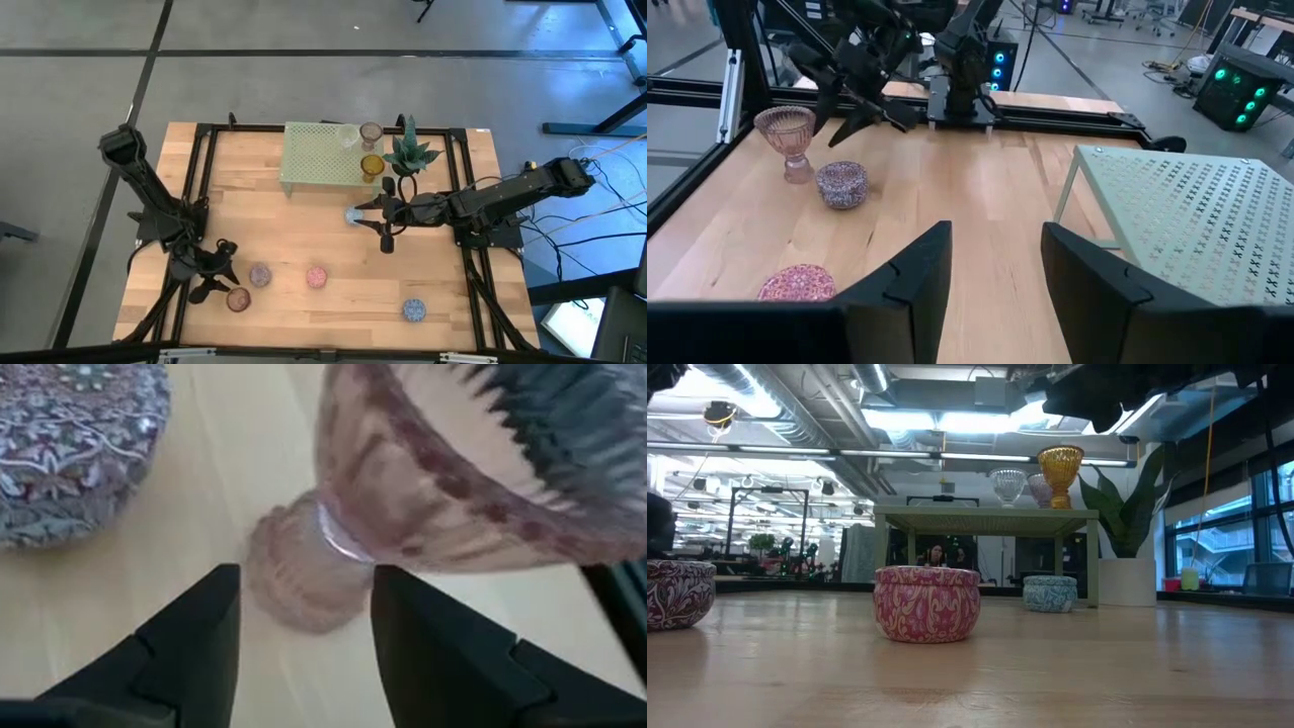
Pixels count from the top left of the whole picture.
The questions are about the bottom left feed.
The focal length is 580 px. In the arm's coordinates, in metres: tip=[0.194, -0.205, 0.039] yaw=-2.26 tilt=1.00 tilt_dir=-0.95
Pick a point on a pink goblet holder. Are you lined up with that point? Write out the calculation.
Pink goblet holder: at (486, 430)
Spot straight below the gripper: (224, 659)
Offset right in the image ≈ 0.034 m
Offset up in the image ≈ 0.032 m
Image right, in the arm's axes = (cos(yaw), sin(yaw)) = (cos(-2.26), sin(-2.26)) = (-0.636, -0.772)
Image up, in the arm's axes = (-sin(yaw), cos(yaw)) = (0.772, -0.636)
Move = offset right × image right + offset up × image up = 0.034 × (-0.636, -0.772) + 0.032 × (0.772, -0.636) = (0.003, -0.047) m
Goal = tip + move = (0.194, -0.205) + (0.003, -0.047) = (0.197, -0.252) m
Distance to move = √(0.003² + (-0.047)²) = 0.047 m
Lined up (within 0.02 m)? 0.047 ≥ 0.02, so no
